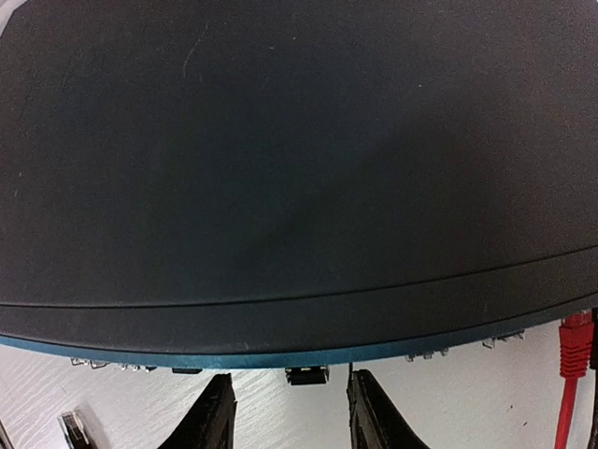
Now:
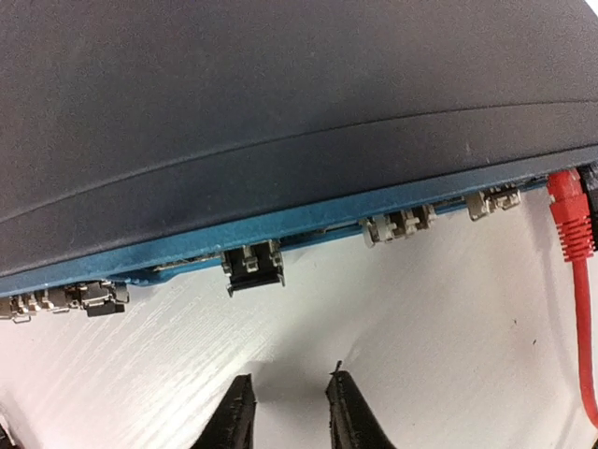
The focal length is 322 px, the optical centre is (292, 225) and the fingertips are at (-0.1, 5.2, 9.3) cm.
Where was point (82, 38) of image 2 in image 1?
[160, 138]
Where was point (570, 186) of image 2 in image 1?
[580, 318]
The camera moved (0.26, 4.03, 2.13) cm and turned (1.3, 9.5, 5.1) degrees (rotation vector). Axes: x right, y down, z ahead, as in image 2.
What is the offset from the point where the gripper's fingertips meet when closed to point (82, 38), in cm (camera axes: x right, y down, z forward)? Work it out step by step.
Match in image 1: (160, 138)
Lens distortion: too large to triangulate
Depth ≈ 8.1 cm
Right of the camera ≈ -7.1 cm
Down from the camera ≈ -6.3 cm
Offset = (right, down, depth) - fingertips = (-7.1, -6.3, 8.1) - (-0.1, 5.2, 9.3) = (-7.0, -11.5, -1.2) cm
If I closed now, would that point be between the fingertips? no
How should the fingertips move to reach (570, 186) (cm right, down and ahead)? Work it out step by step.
Match in image 1: (580, 318)
Lens distortion: too large to triangulate
Depth ≈ 7.9 cm
Right of the camera ≈ 9.3 cm
Down from the camera ≈ -1.3 cm
Offset = (right, down, depth) - fingertips = (9.3, -1.3, 7.9) - (-0.1, 5.2, 9.3) = (9.4, -6.5, -1.4) cm
If I closed now, would that point be between the fingertips? no
